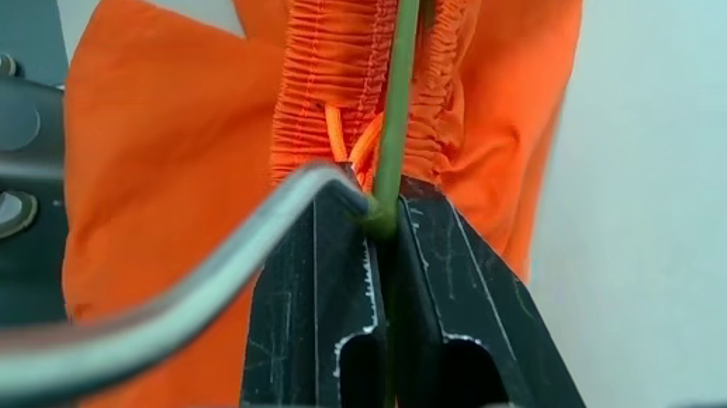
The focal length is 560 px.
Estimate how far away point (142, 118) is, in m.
0.284
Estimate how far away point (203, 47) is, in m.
0.297
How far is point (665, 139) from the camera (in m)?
0.289
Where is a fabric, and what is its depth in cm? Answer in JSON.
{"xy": [189, 117], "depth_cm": 28.3}
